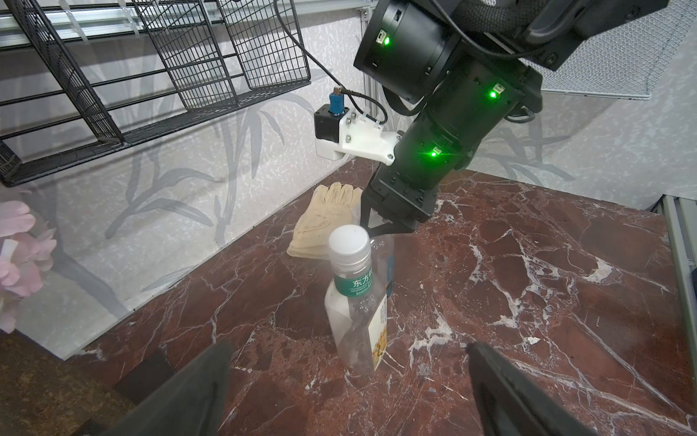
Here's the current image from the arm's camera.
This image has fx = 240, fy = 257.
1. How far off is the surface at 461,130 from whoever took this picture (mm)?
196 mm
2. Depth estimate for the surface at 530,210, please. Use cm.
53.1 cm
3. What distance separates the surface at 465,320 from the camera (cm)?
36.8 cm
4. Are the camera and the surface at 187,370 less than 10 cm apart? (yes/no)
Yes
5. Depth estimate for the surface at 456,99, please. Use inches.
7.4 in
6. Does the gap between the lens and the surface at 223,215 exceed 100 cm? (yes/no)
No
